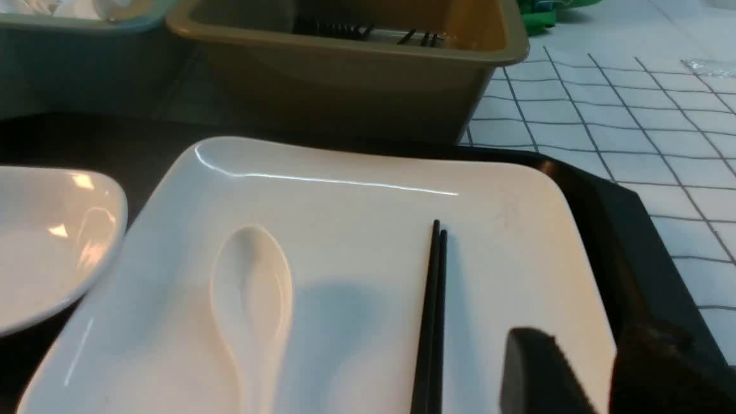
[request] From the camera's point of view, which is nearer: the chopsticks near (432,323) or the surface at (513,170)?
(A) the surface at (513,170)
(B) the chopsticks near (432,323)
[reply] B
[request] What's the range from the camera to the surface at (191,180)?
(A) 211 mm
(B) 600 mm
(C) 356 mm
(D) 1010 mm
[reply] C
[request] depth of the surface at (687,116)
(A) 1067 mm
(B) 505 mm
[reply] B
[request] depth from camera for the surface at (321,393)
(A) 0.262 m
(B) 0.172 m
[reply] A
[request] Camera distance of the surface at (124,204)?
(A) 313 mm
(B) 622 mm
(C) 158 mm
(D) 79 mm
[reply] A
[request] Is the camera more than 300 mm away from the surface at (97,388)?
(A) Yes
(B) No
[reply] B
